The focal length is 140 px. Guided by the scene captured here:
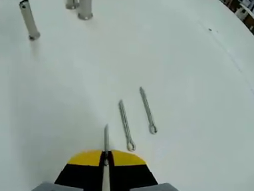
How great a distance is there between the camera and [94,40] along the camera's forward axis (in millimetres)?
179

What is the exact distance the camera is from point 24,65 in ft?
0.454

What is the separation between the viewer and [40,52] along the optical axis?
15.2 centimetres

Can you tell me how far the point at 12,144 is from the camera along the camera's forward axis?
0.327 ft

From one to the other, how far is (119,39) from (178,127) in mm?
140

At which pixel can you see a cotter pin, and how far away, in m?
(106,138), 0.128 m

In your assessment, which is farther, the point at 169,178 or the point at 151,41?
the point at 151,41

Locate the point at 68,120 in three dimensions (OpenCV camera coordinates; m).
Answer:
(-0.056, 0.025, 0.127)

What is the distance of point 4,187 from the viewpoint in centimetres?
7.6

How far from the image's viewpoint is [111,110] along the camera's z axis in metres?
0.142

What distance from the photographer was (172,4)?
0.977 ft

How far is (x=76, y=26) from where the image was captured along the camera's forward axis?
0.609 feet

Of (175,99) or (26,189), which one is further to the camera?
(175,99)

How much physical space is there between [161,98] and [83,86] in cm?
8.9

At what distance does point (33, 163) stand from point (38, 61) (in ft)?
0.398

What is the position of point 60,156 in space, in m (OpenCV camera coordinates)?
(-0.059, 0.057, 0.110)

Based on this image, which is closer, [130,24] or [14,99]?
[14,99]

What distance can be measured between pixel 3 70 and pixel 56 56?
0.077 m
